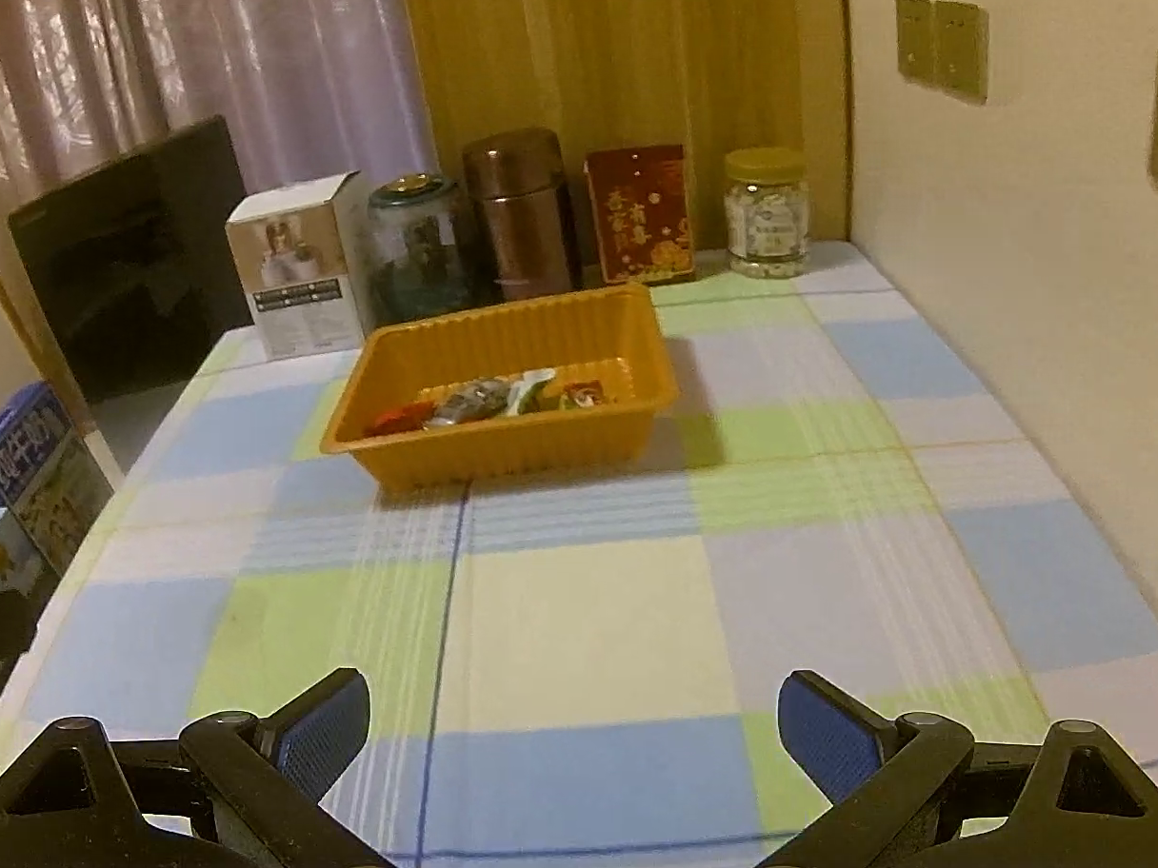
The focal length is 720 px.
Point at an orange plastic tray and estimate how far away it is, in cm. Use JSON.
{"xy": [605, 337], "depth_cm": 66.9}
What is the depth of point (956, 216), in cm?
56.5
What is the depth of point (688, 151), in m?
0.776
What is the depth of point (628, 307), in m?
0.648
